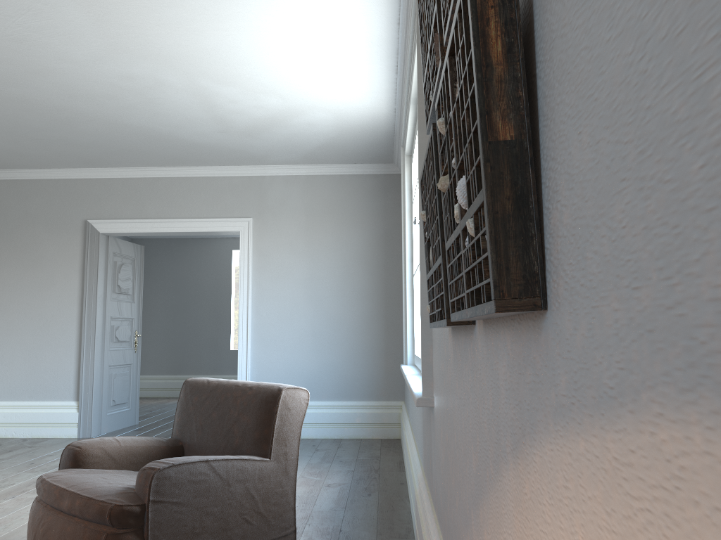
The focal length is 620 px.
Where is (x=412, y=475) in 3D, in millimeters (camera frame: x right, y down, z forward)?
(284, 1136, 3377)

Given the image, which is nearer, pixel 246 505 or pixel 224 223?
pixel 246 505

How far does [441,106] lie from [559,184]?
50cm

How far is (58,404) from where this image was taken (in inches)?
247

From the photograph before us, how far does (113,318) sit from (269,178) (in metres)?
2.27

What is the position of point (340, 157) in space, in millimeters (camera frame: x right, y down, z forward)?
(-196, -1065, 6104)

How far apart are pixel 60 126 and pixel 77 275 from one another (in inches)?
71.9

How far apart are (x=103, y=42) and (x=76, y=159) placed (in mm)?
2766

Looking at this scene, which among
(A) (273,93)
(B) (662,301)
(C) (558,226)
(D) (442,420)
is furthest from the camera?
(A) (273,93)

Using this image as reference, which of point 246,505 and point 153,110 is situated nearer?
point 246,505

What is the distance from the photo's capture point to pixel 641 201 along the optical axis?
428mm

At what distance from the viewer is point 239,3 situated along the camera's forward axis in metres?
3.27

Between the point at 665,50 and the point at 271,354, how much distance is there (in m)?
6.05

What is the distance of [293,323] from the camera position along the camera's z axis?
247 inches

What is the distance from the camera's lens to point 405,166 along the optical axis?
4.96m

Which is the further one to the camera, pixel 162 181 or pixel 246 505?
pixel 162 181

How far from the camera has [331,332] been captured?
6254 mm

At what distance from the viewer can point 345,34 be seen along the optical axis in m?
3.61

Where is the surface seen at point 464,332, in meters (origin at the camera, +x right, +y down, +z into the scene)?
(0.23, 0.15, 1.41)

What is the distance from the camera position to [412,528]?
3267mm

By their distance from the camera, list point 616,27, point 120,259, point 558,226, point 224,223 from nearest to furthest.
point 616,27, point 558,226, point 224,223, point 120,259

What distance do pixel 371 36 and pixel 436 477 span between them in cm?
253

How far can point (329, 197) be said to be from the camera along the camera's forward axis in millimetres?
6403
